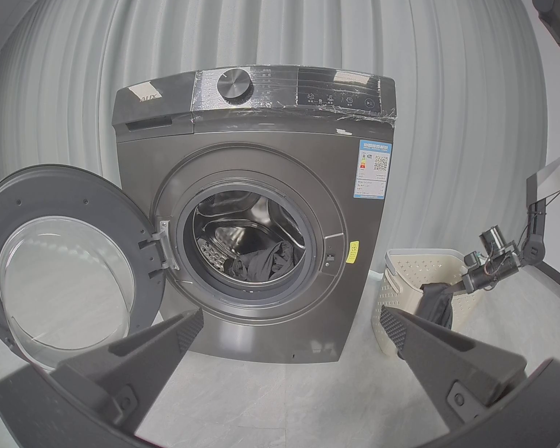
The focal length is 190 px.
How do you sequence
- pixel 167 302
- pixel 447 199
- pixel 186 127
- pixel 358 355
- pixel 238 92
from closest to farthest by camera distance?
pixel 238 92
pixel 186 127
pixel 167 302
pixel 358 355
pixel 447 199

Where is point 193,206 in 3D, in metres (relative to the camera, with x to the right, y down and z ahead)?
(-0.183, -0.037, 0.380)

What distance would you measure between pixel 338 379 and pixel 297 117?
2.553 feet

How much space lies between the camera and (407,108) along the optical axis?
2.332 feet

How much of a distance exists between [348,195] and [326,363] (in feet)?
2.021

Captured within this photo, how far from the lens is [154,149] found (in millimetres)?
333

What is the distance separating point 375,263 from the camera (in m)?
1.058

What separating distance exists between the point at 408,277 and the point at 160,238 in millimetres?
907

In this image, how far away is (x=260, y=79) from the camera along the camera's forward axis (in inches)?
10.91

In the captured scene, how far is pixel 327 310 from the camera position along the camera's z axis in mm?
466

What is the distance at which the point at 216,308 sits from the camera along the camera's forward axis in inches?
19.43

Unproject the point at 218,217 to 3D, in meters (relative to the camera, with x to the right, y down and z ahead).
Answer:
(-0.240, -0.024, 0.721)

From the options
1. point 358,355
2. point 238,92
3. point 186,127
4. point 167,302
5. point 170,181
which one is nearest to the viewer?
point 238,92

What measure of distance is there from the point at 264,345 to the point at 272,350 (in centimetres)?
3.8

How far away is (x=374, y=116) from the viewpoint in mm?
280

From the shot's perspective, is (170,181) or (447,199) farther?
(447,199)

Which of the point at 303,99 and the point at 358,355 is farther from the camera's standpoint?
the point at 358,355

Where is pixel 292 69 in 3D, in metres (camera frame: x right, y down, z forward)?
(0.020, -0.272, 0.271)

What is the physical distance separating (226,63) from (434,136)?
43.06 inches

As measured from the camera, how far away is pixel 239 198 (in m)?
0.661

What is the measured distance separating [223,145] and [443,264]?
0.950 metres

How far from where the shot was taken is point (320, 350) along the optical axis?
1.778 ft

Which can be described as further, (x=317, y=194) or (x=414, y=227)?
(x=414, y=227)
